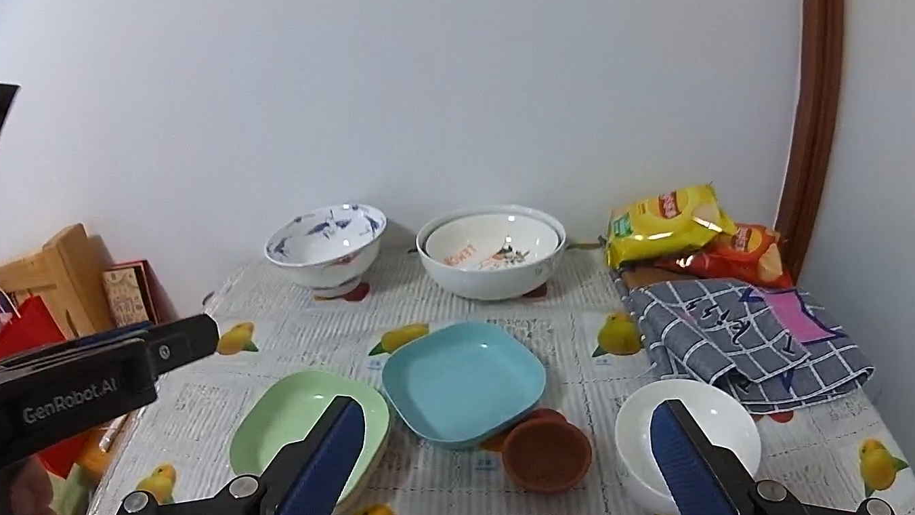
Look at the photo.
Work out how far the brown bowl near column 546, row 455 is from the camera's viewpoint.
A: 22.0 inches B: 7.5 inches C: 12.9 inches D: 37.6 inches
C: 12.9 inches
narrower than 4 inches, the brown bowl near column 546, row 455?
A: No B: Yes
B: Yes
The grey checked cloth near column 776, row 351 is how far from the camera?
A: 9.2 inches B: 15.6 inches C: 26.5 inches D: 44.8 inches
B: 15.6 inches
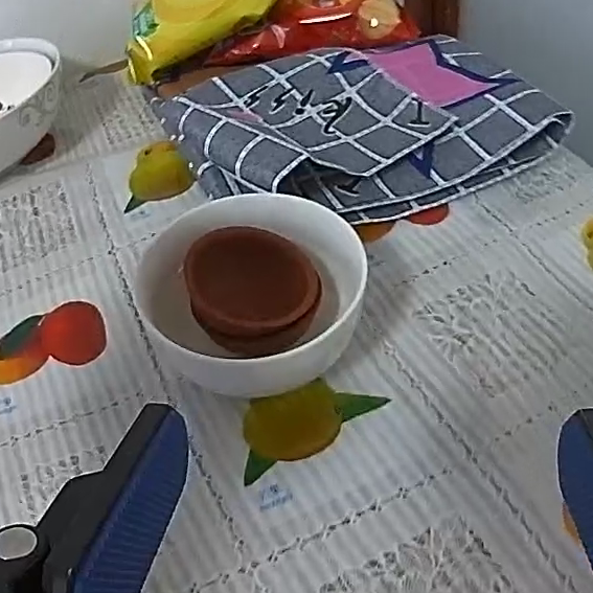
Work out how far the white bowl near column 317, row 229 is from the camera's viewpoint.
A: 24.8 inches B: 4.8 inches C: 8.2 inches D: 14.3 inches
D: 14.3 inches
narrower than 8 inches, the white bowl near column 317, row 229?
A: Yes B: No
A: Yes
The grey checked cloth near column 381, row 135 is how far from the camera?
A: 88.1 inches B: 192.3 inches C: 40.4 inches D: 18.5 inches
D: 18.5 inches
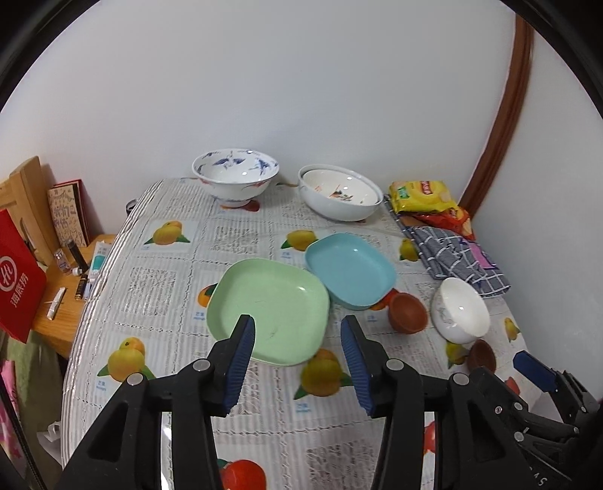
Work out how far the large white bowl near column 235, row 176 is from the camera's viewpoint.
A: 10.0 inches B: 20.0 inches
B: 20.0 inches
narrower than 2.4 inches, the green plate near column 285, row 300?
A: Yes B: No
B: No
The green plate near column 285, row 300 is how far from the camera?
A: 12.4 inches B: 6.6 inches
A: 12.4 inches
